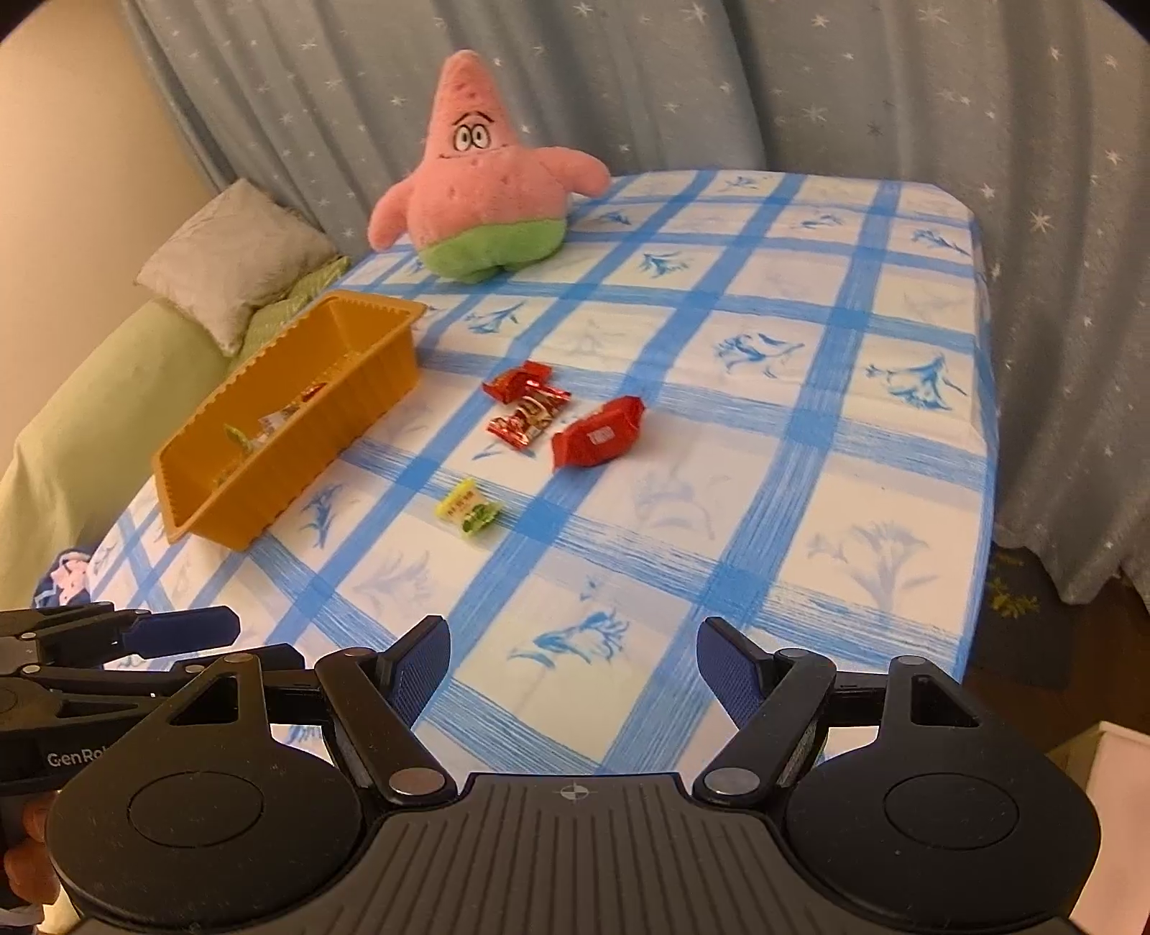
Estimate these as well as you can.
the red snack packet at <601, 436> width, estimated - 3 centimetres
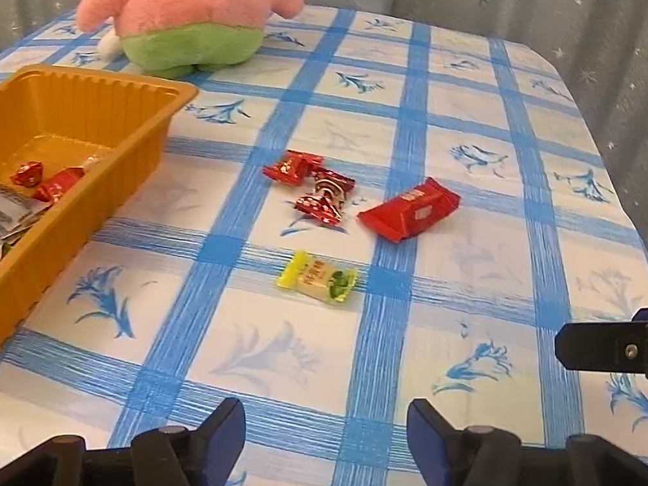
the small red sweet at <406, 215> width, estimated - 3 centimetres
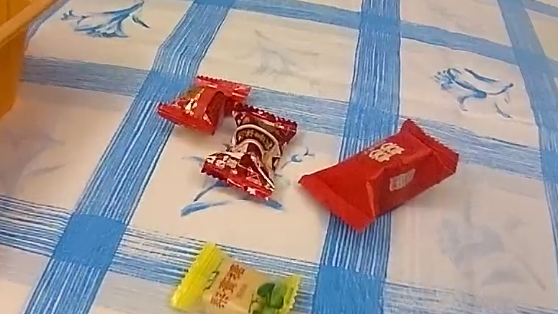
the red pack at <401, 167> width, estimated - 3 centimetres
